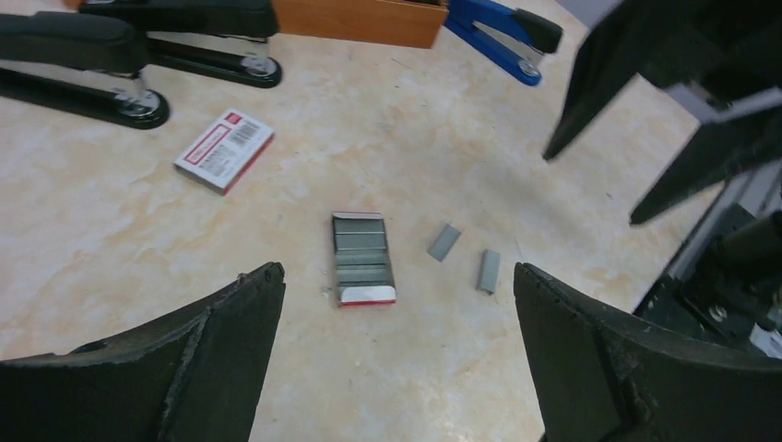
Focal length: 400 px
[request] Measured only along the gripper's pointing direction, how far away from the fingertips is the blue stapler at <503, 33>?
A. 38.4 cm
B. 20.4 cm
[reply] A
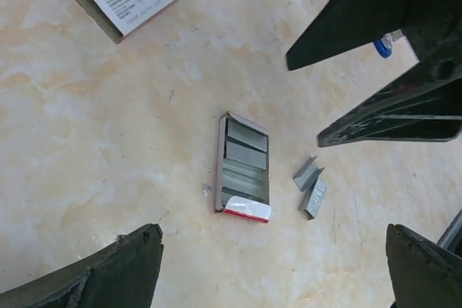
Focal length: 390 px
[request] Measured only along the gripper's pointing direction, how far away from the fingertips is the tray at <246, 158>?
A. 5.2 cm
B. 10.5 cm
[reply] B
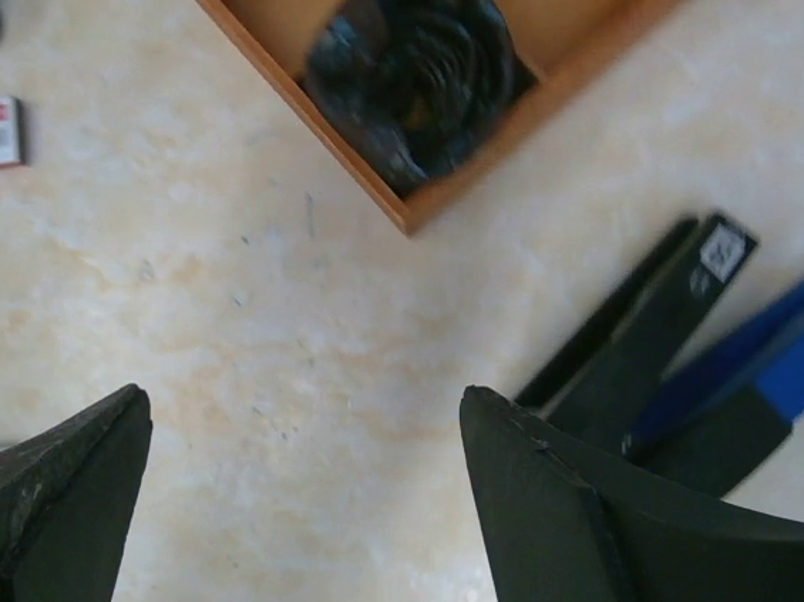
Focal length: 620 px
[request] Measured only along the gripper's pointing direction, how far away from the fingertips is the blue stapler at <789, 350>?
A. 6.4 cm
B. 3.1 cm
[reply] A
